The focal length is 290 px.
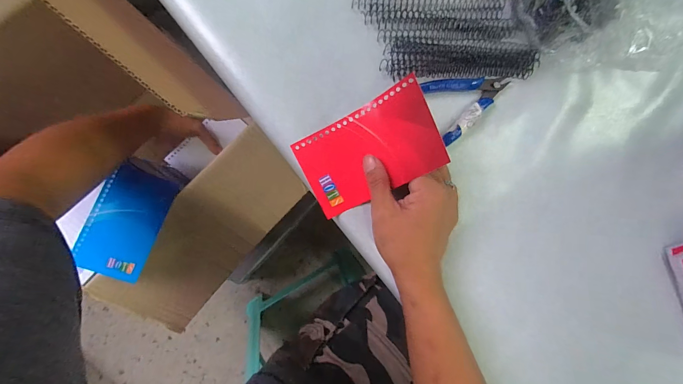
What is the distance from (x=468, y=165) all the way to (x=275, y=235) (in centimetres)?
67.3

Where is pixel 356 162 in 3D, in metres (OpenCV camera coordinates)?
(0.014, -0.028, 0.272)

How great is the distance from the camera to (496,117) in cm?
31.3

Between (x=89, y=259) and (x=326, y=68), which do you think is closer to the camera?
(x=326, y=68)

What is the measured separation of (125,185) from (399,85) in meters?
0.35

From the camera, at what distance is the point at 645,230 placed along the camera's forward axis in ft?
1.10

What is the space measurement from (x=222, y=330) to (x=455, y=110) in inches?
41.22

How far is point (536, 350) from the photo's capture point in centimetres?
31.2

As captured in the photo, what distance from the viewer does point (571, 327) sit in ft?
1.06

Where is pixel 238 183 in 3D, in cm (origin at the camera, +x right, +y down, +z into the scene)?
(-14.8, -1.2, 41.9)

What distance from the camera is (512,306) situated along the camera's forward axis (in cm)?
30.6

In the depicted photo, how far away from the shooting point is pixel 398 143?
254 mm

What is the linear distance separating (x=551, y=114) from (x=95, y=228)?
546 mm

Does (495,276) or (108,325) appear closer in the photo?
(495,276)

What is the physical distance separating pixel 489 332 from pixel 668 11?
0.37 m

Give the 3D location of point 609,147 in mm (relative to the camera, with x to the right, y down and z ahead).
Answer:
(302, -50, 328)

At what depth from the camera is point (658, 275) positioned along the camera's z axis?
331 millimetres

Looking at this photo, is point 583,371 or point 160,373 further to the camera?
point 160,373

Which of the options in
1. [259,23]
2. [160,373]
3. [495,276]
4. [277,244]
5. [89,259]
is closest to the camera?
[259,23]

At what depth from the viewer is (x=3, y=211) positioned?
0.18 meters

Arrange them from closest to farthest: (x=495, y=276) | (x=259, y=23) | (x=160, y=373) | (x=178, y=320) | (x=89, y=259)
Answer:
(x=259, y=23) → (x=495, y=276) → (x=89, y=259) → (x=178, y=320) → (x=160, y=373)

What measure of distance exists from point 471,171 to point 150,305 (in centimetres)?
43.7

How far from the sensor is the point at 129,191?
1.186 feet
